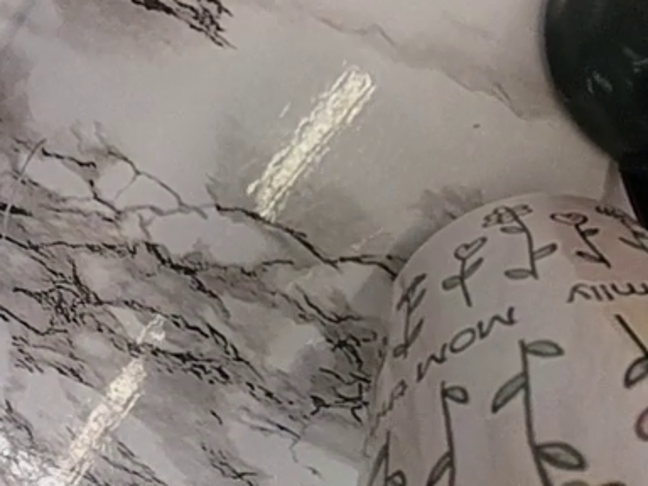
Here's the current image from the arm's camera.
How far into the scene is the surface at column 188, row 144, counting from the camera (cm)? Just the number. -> 15.6
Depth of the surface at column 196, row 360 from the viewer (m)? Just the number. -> 0.158
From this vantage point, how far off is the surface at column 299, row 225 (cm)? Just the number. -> 16.1
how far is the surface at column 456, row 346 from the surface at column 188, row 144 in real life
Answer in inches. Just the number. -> 3.6
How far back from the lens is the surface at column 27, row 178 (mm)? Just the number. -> 148
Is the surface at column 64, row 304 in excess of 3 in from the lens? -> Yes.
